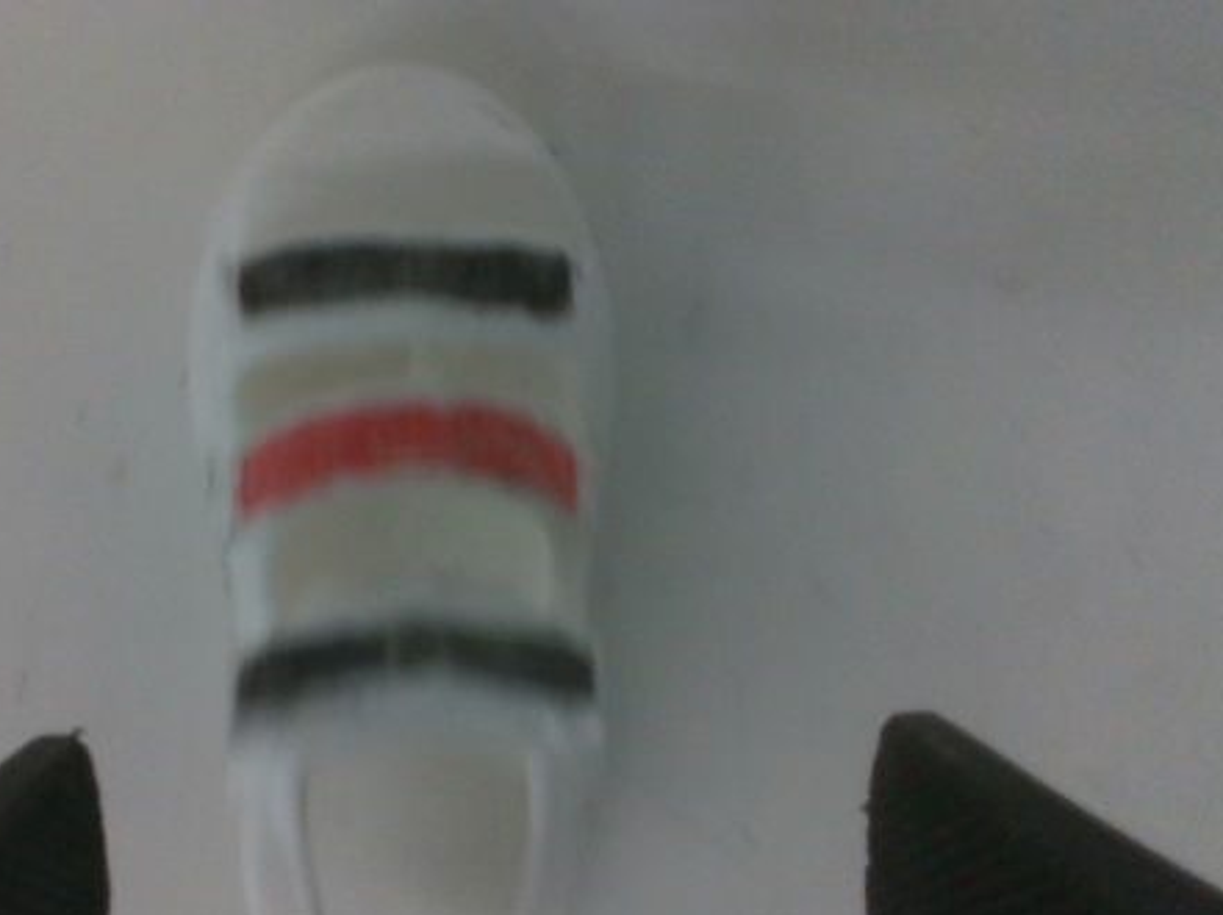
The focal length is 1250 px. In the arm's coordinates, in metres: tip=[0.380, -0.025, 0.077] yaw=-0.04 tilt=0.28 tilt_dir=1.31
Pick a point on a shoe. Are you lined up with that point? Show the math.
Shoe: at (400, 500)
Where the gripper would land: (473, 722)
Error right in the picture ≈ -0.007 m
Error up in the picture ≈ 0.027 m
Picture right, in the arm's axes = (cos(yaw), sin(yaw)) = (cos(-0.04), sin(-0.04)) = (0.999, -0.040)
Picture up, in the arm's axes = (-sin(yaw), cos(yaw)) = (0.040, 0.999)
Move = error right × picture right + error up × picture up = -0.007 × (0.999, -0.040) + 0.027 × (0.040, 0.999) = (-0.006, 0.027) m
New position = tip + move = (0.380, -0.025) + (-0.006, 0.027) = (0.374, 0.002) m
Length of the move = √((-0.006)² + 0.027²) = 0.028 m
Lined up (within 0.02 m)? 0.028 ≥ 0.02, so no
